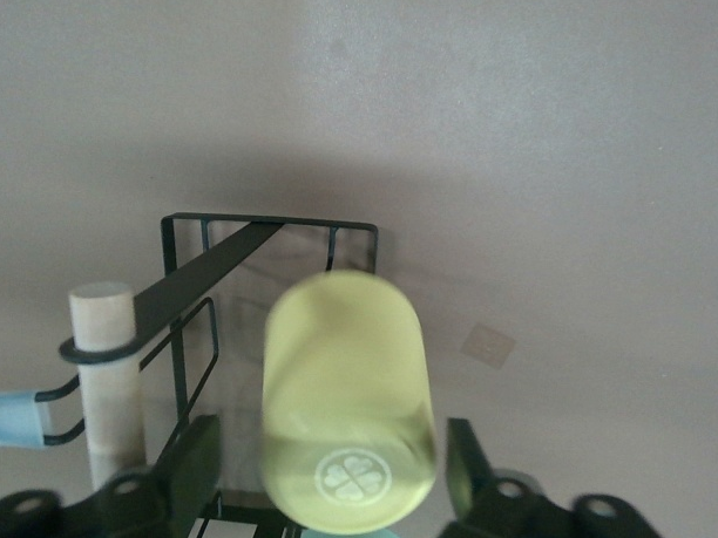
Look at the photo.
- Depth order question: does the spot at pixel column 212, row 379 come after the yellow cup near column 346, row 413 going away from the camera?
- yes
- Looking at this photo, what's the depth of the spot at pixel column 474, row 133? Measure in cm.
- approximately 25.7 cm
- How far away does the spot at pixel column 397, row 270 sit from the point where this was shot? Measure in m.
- approximately 0.283 m
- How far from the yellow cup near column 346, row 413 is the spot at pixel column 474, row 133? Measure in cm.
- approximately 18.0 cm
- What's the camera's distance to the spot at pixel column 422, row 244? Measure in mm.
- approximately 277 mm
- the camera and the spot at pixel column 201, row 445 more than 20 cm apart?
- no
